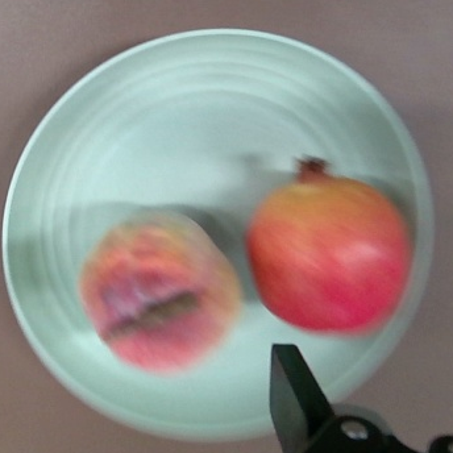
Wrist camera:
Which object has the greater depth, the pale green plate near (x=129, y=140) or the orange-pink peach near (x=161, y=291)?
The pale green plate is further.
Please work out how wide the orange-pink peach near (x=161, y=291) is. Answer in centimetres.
6.9 cm, roughly.
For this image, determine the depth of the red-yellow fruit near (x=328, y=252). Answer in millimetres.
I'd estimate 224 mm.
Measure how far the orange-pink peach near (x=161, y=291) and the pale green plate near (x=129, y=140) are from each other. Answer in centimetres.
Approximately 8.7 cm.
